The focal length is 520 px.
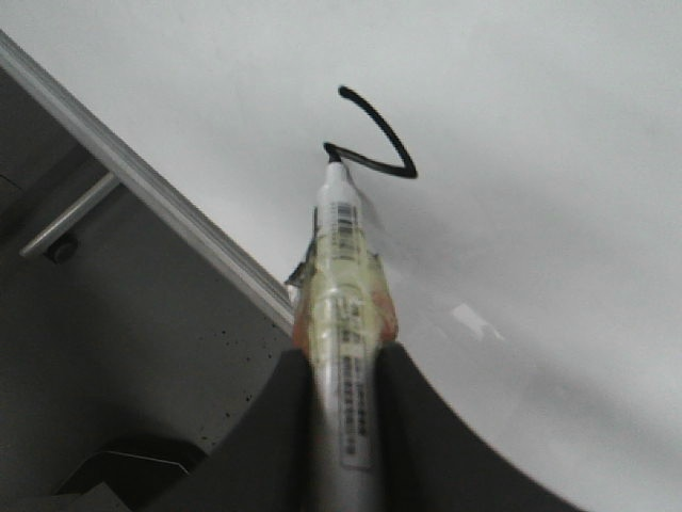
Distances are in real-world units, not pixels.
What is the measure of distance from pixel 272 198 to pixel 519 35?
10.2 centimetres

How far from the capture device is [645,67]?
10.5 centimetres

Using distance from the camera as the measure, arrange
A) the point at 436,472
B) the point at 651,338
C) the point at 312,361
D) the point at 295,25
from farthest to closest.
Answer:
the point at 295,25, the point at 651,338, the point at 312,361, the point at 436,472

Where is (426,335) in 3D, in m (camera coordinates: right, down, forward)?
(0.027, 0.030, 0.174)

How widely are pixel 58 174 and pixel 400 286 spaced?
106.9 cm

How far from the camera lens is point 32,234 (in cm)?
108.3

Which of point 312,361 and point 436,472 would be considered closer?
point 436,472

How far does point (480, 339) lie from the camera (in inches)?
6.34

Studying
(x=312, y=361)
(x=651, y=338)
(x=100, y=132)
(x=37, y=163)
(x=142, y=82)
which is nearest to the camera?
(x=312, y=361)

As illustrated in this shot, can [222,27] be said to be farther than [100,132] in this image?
No

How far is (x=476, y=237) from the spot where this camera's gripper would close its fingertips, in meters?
0.057

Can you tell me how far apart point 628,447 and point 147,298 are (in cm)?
103.8

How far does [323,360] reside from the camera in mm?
105

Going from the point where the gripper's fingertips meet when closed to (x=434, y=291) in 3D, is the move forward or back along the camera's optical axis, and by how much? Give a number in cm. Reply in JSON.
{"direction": "forward", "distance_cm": 4.7}

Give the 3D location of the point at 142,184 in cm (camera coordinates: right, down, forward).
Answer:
(-9.1, -2.7, 23.6)

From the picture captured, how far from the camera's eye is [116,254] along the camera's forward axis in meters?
1.097

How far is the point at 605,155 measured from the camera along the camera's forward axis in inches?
4.61

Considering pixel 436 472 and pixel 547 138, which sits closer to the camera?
pixel 436 472

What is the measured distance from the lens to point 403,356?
0.355ft

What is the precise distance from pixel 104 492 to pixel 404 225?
0.862 metres

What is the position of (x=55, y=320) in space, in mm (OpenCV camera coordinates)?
(-583, 153, 1060)

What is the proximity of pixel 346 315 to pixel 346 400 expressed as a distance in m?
0.022

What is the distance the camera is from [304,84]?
6.22 inches

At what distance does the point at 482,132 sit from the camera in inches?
5.19

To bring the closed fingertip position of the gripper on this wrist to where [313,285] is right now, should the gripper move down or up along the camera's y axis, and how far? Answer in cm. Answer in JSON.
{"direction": "up", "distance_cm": 2.2}

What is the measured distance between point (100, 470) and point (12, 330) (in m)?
0.387

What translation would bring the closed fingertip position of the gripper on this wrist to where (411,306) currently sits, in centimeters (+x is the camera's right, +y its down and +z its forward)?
(2.1, -1.1, 5.5)
